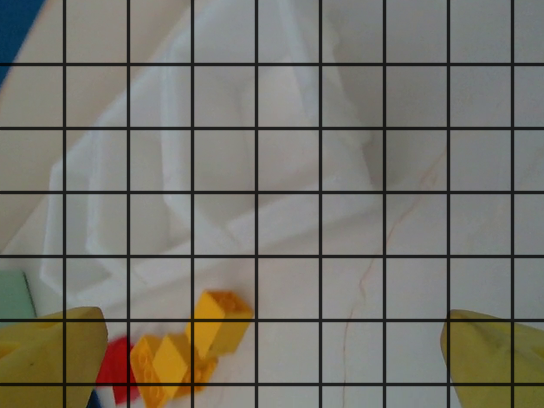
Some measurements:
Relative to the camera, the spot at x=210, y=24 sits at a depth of 10.1 inches.
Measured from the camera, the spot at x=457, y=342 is 3.4 inches away.
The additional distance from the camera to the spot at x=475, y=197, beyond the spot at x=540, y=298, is 1.0 inches.
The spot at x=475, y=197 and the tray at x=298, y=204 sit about 3.8 inches from each other.
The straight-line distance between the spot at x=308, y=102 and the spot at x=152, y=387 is 10.7 inches.
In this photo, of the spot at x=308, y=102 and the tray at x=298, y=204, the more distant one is the tray at x=298, y=204.
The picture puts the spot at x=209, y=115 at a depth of 11.0 inches.
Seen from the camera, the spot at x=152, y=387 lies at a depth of 11.5 inches.
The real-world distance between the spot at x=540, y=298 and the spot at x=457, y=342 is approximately 4.2 inches.
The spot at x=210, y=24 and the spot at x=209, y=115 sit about 2.7 inches from each other.
